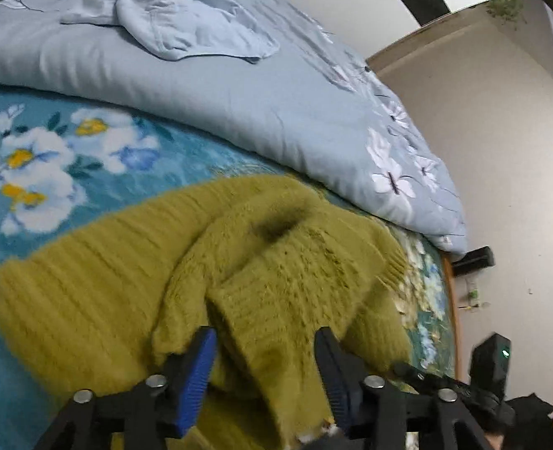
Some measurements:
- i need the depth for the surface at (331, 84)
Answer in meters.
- That's 0.510 m.
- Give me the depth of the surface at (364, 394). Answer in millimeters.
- I'd estimate 66 mm.
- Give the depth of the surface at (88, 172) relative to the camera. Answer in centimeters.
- It's roughly 17.0 cm from the lens.
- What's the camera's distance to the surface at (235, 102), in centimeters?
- The surface at (235, 102) sits about 26.2 cm away.
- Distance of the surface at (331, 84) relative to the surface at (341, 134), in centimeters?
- roughly 20.8 cm
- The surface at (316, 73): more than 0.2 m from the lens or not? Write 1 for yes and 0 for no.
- 1
